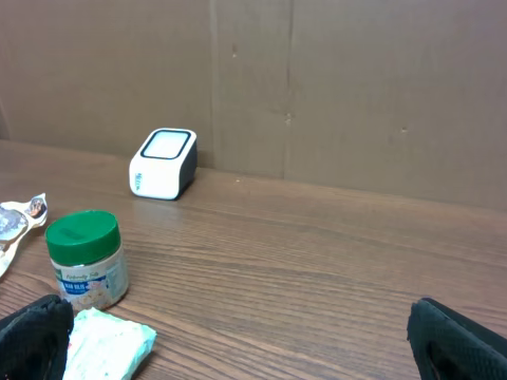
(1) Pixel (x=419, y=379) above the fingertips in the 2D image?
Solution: No.
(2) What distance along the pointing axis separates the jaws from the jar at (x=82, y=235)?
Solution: Roughly 20 centimeters ahead of the tips.
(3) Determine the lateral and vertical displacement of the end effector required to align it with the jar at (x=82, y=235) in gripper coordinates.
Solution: Move the gripper 16 centimeters left and 10 centimeters down.
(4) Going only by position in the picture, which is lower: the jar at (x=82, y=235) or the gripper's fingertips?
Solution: In the picture, the gripper's fingertips appear lower than the jar at (x=82, y=235).
